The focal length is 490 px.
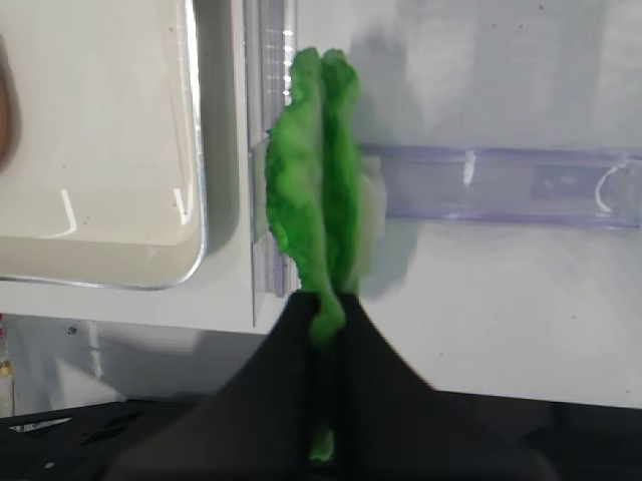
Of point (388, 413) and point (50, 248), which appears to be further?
point (50, 248)

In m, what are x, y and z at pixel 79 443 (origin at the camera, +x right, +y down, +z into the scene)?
(-0.227, 0.204, 0.460)

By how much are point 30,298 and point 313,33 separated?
7.80 inches

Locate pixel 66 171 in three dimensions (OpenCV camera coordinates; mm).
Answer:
(-119, -25, 229)

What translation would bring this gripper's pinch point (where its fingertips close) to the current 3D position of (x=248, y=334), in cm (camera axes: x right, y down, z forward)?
(-8.3, 9.6, 42.1)

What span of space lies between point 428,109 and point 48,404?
0.611 m

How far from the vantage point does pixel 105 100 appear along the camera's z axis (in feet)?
0.709

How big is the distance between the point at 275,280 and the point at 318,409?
136 mm

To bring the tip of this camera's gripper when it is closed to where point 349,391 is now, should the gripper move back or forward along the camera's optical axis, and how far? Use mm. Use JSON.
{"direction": "back", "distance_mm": 45}

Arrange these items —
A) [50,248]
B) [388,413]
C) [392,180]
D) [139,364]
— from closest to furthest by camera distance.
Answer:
1. [388,413]
2. [392,180]
3. [50,248]
4. [139,364]

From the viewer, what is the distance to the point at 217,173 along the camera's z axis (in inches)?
8.76

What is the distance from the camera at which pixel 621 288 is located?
0.748 ft

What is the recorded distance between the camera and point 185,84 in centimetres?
21.0

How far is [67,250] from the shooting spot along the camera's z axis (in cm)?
23.7

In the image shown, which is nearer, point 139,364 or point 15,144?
point 15,144

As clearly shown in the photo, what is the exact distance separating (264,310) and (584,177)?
16.0cm

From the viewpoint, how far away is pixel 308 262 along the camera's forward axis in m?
0.118

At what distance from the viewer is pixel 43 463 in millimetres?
411

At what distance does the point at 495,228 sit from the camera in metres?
0.223

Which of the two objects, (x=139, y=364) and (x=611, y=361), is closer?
(x=611, y=361)

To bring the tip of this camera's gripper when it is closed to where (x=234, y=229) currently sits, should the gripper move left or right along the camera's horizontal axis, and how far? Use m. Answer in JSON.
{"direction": "left", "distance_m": 0.042}

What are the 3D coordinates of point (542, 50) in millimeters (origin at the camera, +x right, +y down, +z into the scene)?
(86, -69, 194)

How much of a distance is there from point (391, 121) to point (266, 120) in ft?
0.178

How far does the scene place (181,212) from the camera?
231 mm

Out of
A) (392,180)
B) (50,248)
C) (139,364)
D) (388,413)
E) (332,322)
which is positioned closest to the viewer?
(388,413)

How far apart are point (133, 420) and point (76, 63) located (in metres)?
0.441

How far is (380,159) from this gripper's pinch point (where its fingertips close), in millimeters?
110
